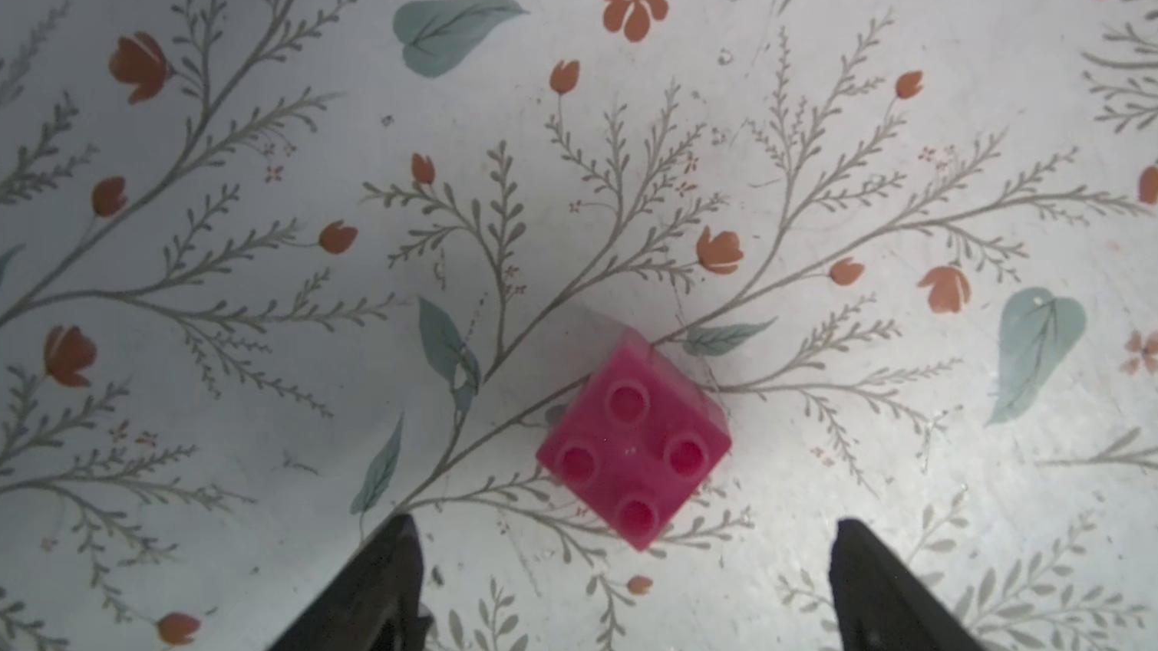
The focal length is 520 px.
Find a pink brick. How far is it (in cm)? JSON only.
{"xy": [634, 456], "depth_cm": 11.0}
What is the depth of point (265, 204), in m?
0.132
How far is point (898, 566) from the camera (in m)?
0.081
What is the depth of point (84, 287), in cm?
13.6
